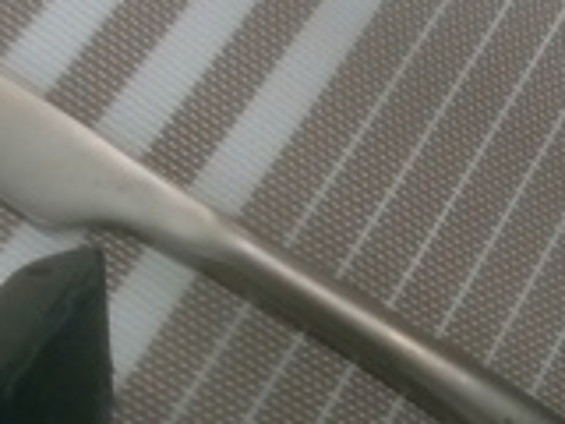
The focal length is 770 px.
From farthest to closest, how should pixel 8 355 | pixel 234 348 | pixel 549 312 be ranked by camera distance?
pixel 549 312 > pixel 234 348 > pixel 8 355

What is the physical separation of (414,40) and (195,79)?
56 mm

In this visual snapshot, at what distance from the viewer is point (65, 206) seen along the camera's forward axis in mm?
164

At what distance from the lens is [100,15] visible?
0.174 metres

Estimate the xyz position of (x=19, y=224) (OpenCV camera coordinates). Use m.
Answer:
(-0.055, 0.003, 0.161)

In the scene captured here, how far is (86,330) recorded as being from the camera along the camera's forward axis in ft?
0.288

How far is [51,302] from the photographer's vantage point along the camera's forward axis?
0.269 ft

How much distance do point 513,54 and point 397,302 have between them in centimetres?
7.2

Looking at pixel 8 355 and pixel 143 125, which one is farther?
pixel 143 125

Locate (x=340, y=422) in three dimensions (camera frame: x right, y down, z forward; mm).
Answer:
(13, 47, 169)

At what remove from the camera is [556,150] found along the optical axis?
0.197m

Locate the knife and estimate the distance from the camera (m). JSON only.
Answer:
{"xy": [54, 167], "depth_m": 0.164}

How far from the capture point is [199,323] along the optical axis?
0.166m

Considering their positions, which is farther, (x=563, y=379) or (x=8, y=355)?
(x=563, y=379)

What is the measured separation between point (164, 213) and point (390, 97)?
62 millimetres

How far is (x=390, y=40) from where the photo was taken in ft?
0.625

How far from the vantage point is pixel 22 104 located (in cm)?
16.5

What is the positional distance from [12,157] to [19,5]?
0.113 feet
